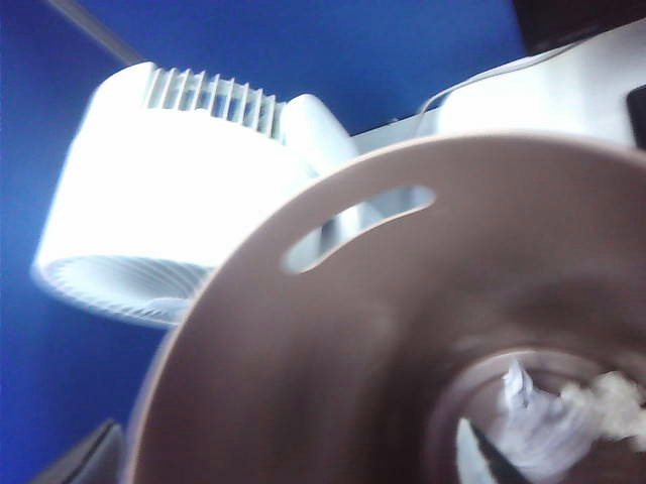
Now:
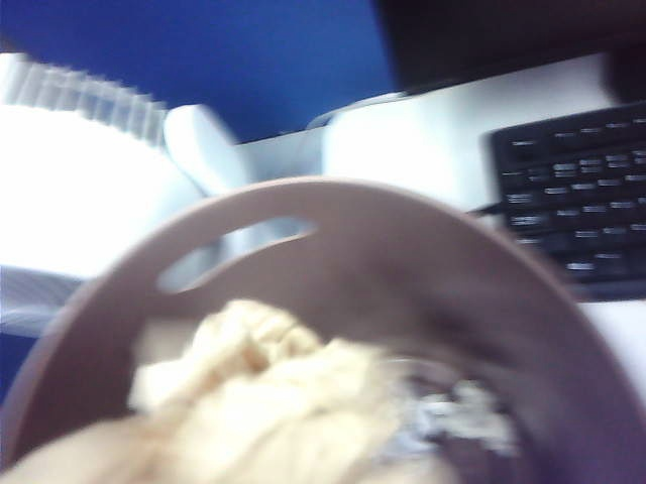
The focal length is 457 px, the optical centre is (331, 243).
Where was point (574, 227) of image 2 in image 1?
out of view
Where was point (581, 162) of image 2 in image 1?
out of view
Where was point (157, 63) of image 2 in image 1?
[272, 64]
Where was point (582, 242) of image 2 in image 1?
out of view
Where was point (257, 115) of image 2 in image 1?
[367, 104]
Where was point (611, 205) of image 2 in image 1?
out of view
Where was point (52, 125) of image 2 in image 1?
[186, 125]
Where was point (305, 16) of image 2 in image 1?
out of view
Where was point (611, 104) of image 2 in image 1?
out of view
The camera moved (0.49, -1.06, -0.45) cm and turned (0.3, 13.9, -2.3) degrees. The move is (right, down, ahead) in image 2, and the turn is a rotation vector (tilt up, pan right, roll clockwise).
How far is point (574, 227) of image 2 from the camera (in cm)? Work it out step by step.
In image 1: out of view, so can't triangulate
Estimated depth ≈ 34.8 cm
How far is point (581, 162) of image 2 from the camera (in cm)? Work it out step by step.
In image 1: out of view, so can't triangulate
Estimated depth ≈ 35.8 cm
